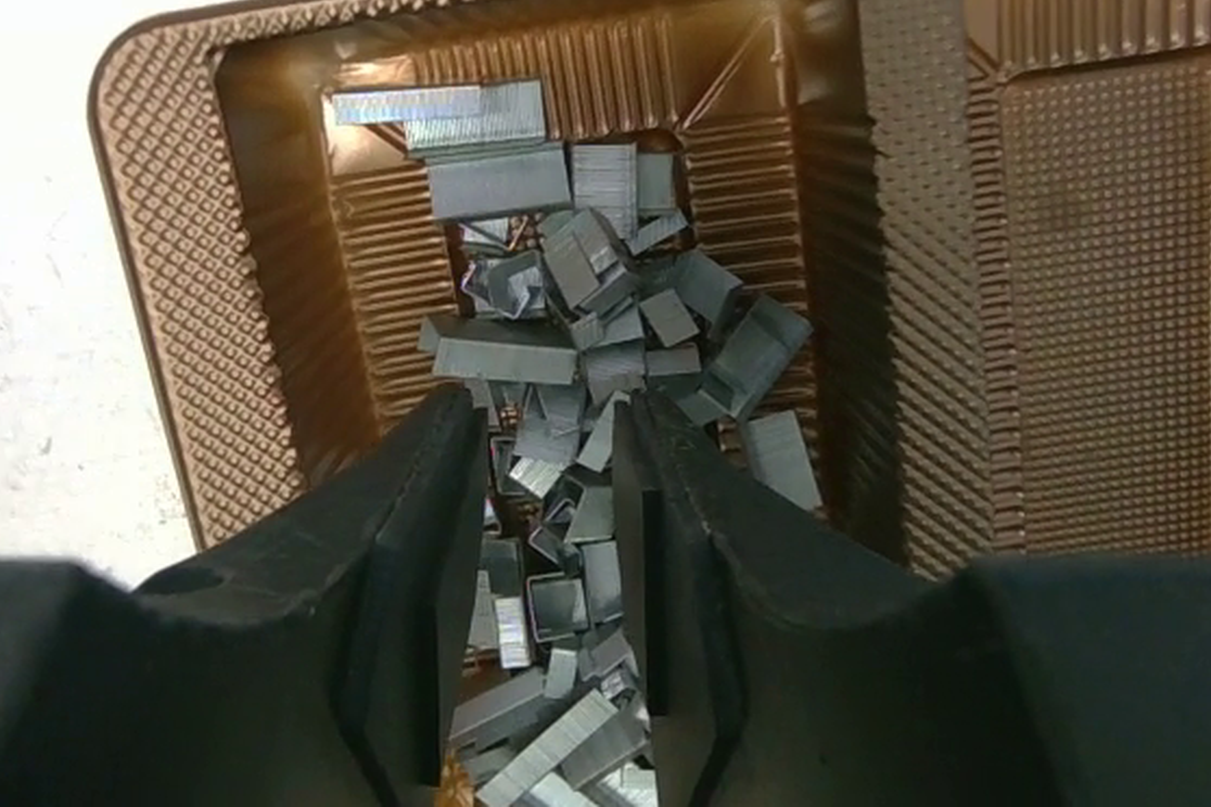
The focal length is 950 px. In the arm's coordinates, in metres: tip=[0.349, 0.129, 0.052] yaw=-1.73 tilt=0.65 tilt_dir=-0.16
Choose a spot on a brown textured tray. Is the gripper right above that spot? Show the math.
Brown textured tray: at (1068, 107)
Going straight down, the gripper lands at: (549, 341)
Error right in the image ≈ 0.102 m
Error up in the image ≈ 0.045 m
Image right, in the arm's axes = (cos(yaw), sin(yaw)) = (cos(-1.73), sin(-1.73)) = (-0.159, -0.987)
Image up, in the arm's axes = (-sin(yaw), cos(yaw)) = (0.987, -0.159)
Move = error right · image right + error up · image up = 0.102 · (-0.159, -0.987) + 0.045 · (0.987, -0.159) = (0.028, -0.108) m
New position = tip + move = (0.349, 0.129) + (0.028, -0.108) = (0.377, 0.021) m
Distance to move = √(0.028² + (-0.108)²) = 0.112 m
Lined up (within 0.02 m)? 0.112 ≥ 0.02, so no
